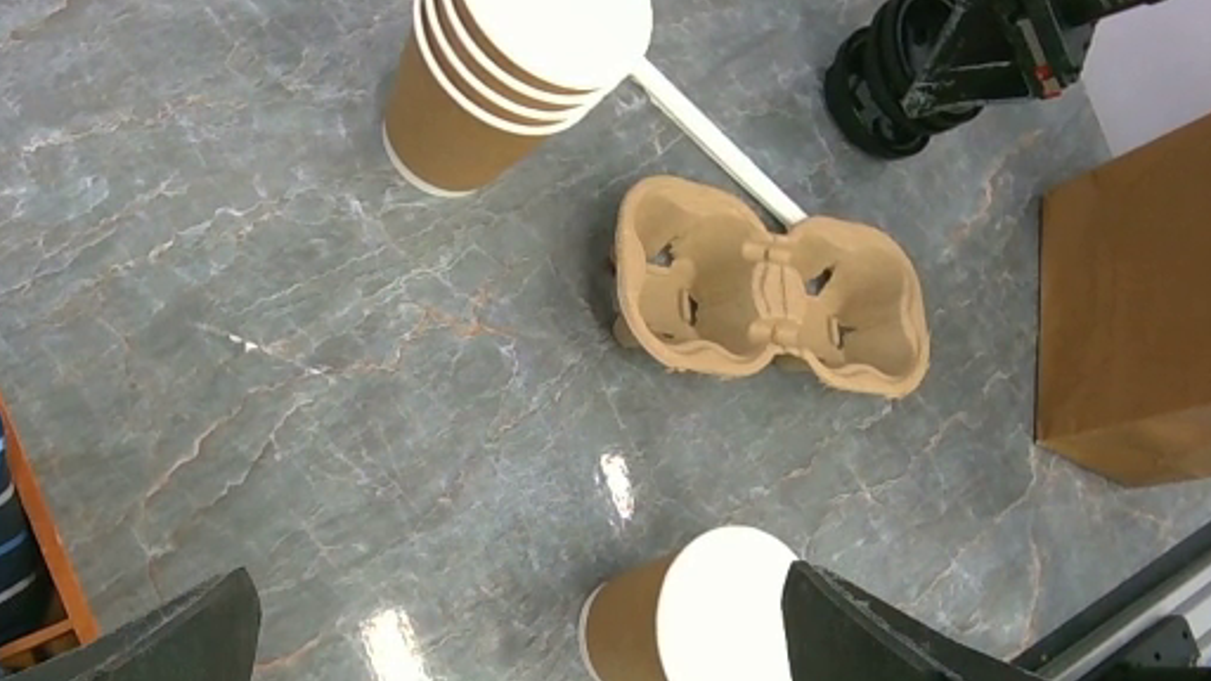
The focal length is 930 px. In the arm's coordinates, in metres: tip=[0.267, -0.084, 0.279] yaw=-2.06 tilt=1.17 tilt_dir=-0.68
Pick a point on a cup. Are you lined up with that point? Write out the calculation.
Cup: at (684, 634)
Where the gripper would land if lowered straight down: (257, 659)
Gap right in the picture ≈ 0.155 m
Gap up in the picture ≈ 0.009 m
Picture right, in the arm's axes = (cos(yaw), sin(yaw)) = (cos(-2.06), sin(-2.06)) = (-0.470, -0.883)
Picture up, in the arm's axes = (-sin(yaw), cos(yaw)) = (0.883, -0.470)
Move = gap right · picture right + gap up · picture up = 0.155 · (-0.470, -0.883) + 0.009 · (0.883, -0.470) = (-0.065, -0.141) m
New position = tip + move = (0.267, -0.084) + (-0.065, -0.141) = (0.202, -0.225) m
Distance to move = √((-0.065)² + (-0.141)²) = 0.155 m
Lined up (within 0.02 m)? 0.155 ≥ 0.02, so no
